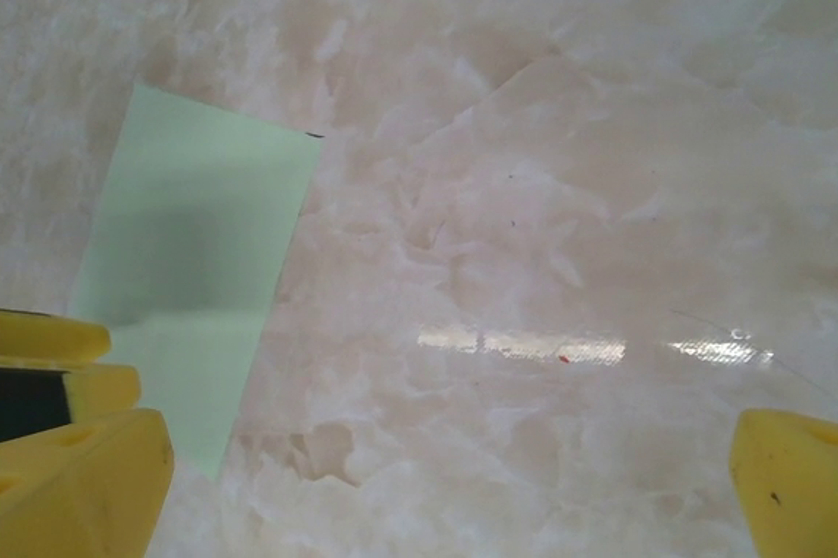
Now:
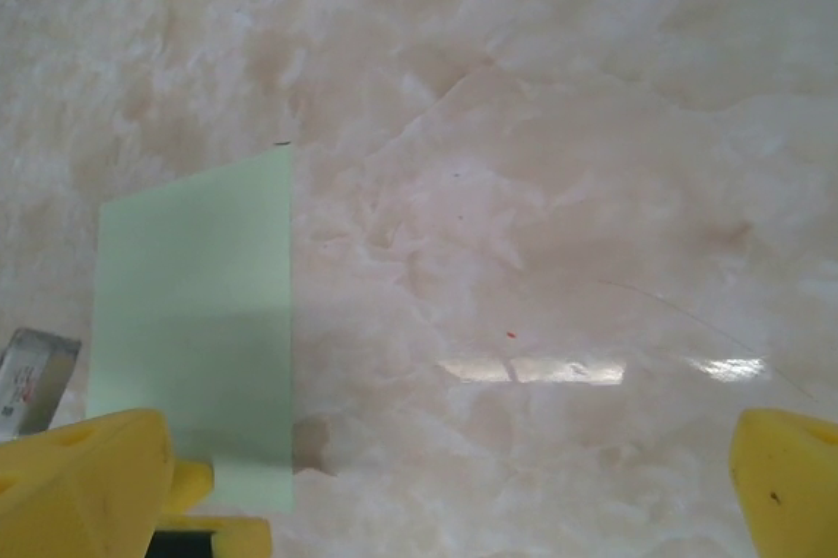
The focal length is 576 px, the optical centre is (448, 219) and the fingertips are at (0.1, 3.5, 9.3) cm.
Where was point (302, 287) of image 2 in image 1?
[332, 281]
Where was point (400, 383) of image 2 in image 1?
[435, 397]
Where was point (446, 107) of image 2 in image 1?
[502, 99]
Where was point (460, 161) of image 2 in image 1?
[516, 161]
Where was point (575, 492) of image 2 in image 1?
[628, 539]
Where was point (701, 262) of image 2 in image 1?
[793, 301]
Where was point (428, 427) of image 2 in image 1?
[464, 447]
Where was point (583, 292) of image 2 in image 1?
[650, 320]
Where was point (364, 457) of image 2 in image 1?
[391, 471]
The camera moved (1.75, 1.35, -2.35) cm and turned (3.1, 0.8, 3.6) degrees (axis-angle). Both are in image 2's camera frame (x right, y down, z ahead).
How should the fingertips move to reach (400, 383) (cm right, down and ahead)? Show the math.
Same point in image 1: (435, 397)
Lens distortion: small
Without the rotation = (435, 397) rotated by (-3.1, -0.8, -3.6) degrees = (439, 433)
Disparity in y = 433 - 383 = 50 px
Pixels from centre = 433 - 219 = 214 px
Depth = (focal length · move down - pixels from centre · move ahead) / disparity = (576 · 1.35 - 214 · (-2.35)) / 50 = (777.6 - (-502.9)) / 50 = 1280.5 / 50 = 25.6 cm
Right of the camera = (x - centre x) · depth / focal length = (400 - 448) · 25.6 / 576 = -2.1 cm
Down from the camera = (y - centre y) · depth / focal length = (383 - 219) · 25.6 / 576 = 7.3 cm
From the fingertips = (right, down, depth) - fingertips = (-2.1, 7.3, 25.6) - (0.1, 3.5, 9.3) = (-2.2, 3.8, 16.3) cm
Between the fingers? no
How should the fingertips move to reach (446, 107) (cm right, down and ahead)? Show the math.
Same point in image 1: (502, 99)
Lens distortion: small
Without the rotation = (502, 99) rotated by (-3.1, -0.8, -3.6) degrees = (487, 128)
Disparity in x = 487 - 446 = 41 px
Pixels from centre = 487 - 448 = 39 px
Depth = (focal length · move right - pixels from centre · move ahead) / disparity = (576 · 1.75 - 39 · (-2.35)) / 41 = (1008 - (-91.65)) / 41 = 1099.65 / 41 = 26.8 cm
Right of the camera = (x - centre x) · depth / focal length = (446 - 448) · 26.8 / 576 = -0.1 cm
Down from the camera = (y - centre y) · depth / focal length = (107 - 219) · 26.8 / 576 = -5.2 cm
From the fingertips = (right, down, depth) - fingertips = (-0.1, -5.2, 26.8) - (0.1, 3.5, 9.3) = (-0.2, -8.7, 17.5) cm
Between the fingers? no
